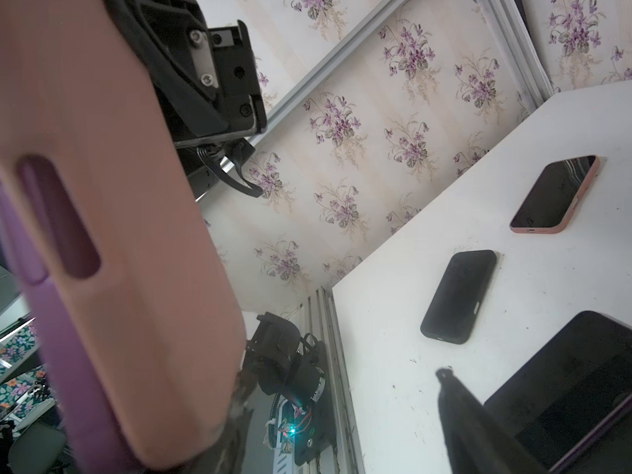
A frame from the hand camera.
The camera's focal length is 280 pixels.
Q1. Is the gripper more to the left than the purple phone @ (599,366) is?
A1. yep

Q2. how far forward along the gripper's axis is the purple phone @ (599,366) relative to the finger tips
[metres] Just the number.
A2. 0.108

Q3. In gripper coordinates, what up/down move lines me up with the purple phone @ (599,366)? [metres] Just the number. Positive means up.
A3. -0.120

